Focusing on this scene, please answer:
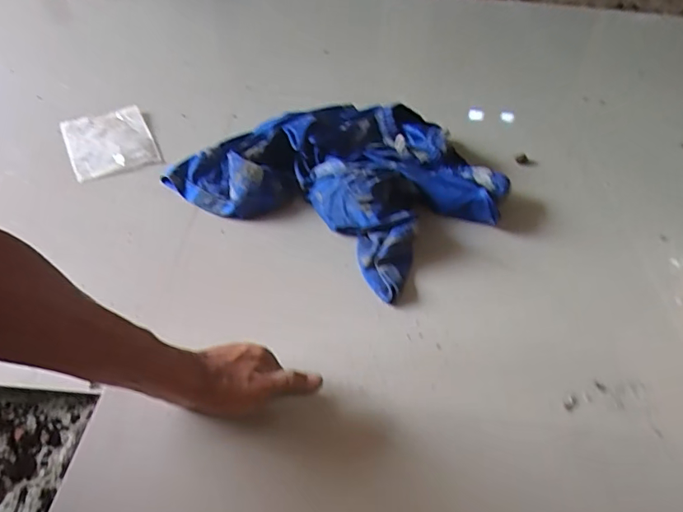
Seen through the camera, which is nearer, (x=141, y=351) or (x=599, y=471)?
(x=141, y=351)

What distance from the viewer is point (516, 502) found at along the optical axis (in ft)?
1.483

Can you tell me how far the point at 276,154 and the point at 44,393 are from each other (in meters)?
0.403

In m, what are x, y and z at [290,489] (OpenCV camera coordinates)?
(-0.044, 0.203, 0.423)

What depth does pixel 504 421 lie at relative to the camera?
0.463 meters

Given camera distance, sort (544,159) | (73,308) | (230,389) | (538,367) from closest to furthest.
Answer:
(73,308) < (230,389) < (538,367) < (544,159)

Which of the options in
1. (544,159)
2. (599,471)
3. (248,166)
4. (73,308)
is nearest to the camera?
(73,308)

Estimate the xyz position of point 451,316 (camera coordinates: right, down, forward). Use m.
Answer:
(0.127, 0.070, 0.561)

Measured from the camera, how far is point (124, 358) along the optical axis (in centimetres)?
36.5

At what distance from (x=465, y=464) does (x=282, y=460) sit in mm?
171

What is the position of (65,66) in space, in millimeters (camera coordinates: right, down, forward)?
(-653, -450, 1149)

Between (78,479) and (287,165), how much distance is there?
1.470 feet

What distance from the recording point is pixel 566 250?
66.9 centimetres

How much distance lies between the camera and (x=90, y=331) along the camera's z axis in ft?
1.146

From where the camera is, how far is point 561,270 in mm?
651

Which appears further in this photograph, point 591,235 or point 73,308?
point 591,235

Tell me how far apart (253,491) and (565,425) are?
30.3 cm

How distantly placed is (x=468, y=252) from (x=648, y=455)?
0.298 m

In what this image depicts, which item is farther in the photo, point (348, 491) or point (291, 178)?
point (291, 178)

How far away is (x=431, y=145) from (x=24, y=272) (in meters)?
0.532

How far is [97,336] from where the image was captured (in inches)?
13.89

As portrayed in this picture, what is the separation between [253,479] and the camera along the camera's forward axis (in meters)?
0.421

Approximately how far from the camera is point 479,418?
0.462 m
